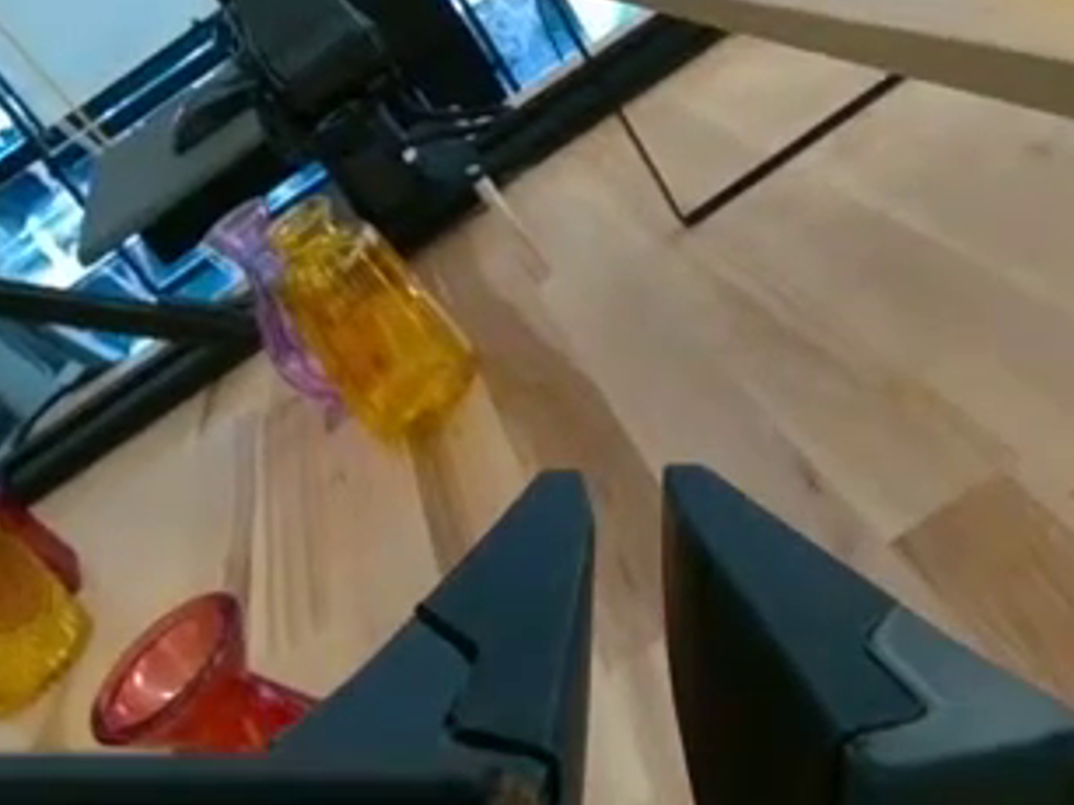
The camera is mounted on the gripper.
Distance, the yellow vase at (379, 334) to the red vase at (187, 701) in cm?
28.1 cm

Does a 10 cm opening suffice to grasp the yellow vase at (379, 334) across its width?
yep

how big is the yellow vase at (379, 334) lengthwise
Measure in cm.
11.8 cm

